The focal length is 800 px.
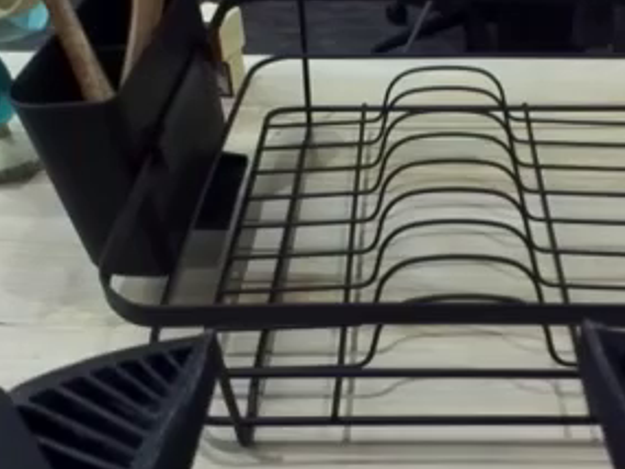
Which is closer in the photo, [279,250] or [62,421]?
[62,421]

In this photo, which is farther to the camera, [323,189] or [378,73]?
[378,73]

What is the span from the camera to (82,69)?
1.302 feet

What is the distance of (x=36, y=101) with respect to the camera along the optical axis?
37.7cm

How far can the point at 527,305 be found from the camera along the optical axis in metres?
0.270

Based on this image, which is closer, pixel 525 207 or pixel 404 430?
pixel 404 430

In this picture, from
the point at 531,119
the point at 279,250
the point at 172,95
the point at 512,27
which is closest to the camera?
the point at 172,95

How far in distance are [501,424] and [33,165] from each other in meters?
0.359

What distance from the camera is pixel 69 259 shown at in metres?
0.468

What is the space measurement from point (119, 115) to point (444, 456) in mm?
199

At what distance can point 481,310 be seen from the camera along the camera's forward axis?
0.270m

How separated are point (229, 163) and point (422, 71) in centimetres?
21.0

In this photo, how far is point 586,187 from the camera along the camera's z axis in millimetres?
482

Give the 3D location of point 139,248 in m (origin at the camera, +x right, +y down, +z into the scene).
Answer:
(-0.080, 0.007, 0.386)

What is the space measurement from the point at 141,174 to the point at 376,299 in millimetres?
135

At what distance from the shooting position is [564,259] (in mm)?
430

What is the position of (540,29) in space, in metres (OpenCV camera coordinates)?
(0.752, -0.676, 2.614)

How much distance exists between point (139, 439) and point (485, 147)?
0.410 m

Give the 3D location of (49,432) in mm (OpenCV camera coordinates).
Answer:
(-48, 37, 152)

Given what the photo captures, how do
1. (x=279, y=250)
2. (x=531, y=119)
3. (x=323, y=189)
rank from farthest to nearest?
(x=531, y=119), (x=323, y=189), (x=279, y=250)

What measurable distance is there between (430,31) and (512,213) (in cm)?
248.4

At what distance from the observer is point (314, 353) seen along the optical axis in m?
0.390

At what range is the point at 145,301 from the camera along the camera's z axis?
436 mm
